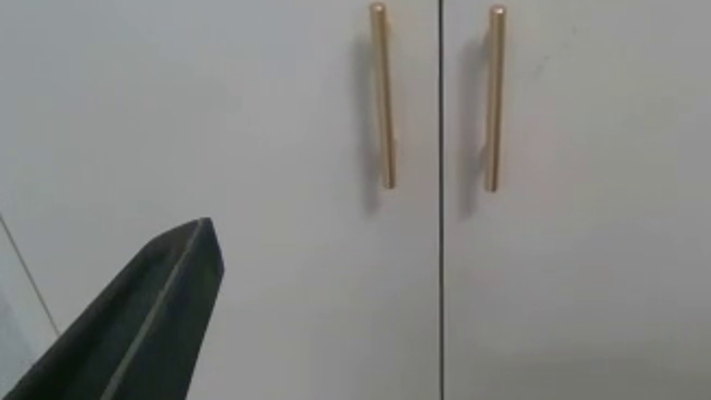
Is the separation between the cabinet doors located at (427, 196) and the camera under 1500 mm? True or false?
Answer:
true
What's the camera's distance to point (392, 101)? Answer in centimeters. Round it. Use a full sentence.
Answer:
Along the camera's viewing axis, point (392, 101) is 56 cm out.
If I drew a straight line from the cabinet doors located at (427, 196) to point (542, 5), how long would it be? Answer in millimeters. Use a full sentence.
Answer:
distance from the cabinet doors located at (427, 196) to point (542, 5) is roughly 190 mm
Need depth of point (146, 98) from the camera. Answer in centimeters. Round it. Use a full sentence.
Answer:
The distance between the lens and point (146, 98) is 59 cm.
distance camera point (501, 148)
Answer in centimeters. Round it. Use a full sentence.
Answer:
In camera coordinates, point (501, 148) has a depth of 57 cm.
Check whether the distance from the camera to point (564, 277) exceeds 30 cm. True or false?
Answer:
true
